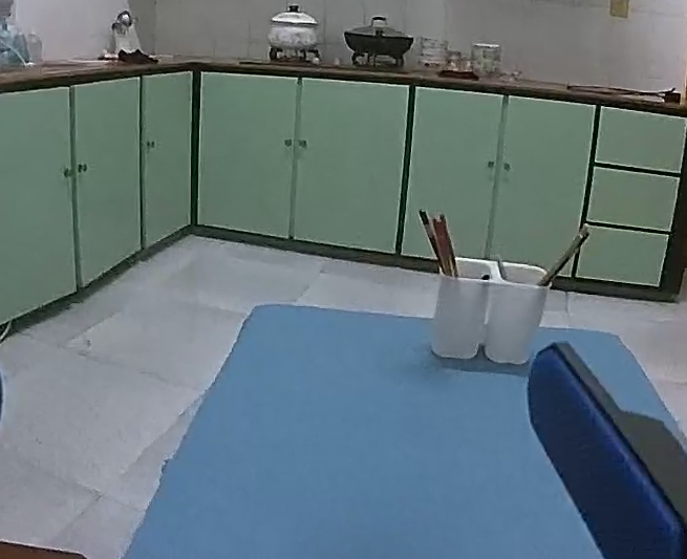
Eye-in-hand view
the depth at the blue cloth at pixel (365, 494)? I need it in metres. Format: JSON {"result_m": 0.613}
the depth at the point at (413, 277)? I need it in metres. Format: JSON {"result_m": 2.609}
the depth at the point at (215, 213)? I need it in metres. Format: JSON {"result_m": 2.849}
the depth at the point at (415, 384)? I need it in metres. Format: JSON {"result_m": 0.824}
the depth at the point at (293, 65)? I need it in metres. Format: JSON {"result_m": 2.622}
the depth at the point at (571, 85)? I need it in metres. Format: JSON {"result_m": 2.625}
